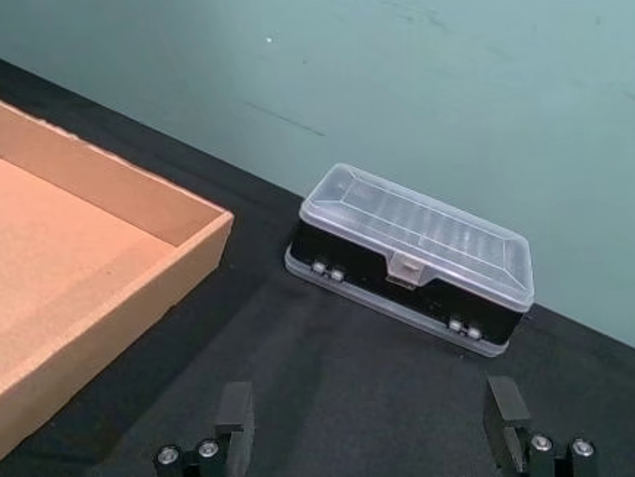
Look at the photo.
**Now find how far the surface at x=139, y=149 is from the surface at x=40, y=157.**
9 cm

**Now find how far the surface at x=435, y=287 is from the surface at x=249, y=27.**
49 cm

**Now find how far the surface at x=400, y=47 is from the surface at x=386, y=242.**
38 cm

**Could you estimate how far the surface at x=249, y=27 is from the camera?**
71 cm

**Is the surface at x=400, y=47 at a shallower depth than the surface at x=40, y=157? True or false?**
False

